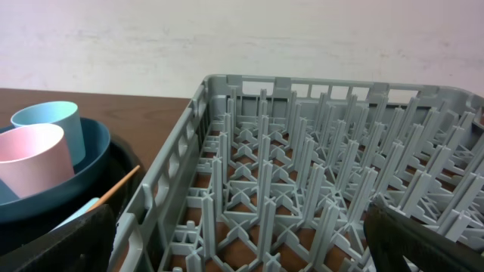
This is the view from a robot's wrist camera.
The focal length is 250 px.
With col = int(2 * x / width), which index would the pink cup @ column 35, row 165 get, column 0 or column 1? Column 0.
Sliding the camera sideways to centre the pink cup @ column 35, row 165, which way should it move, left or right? Left.
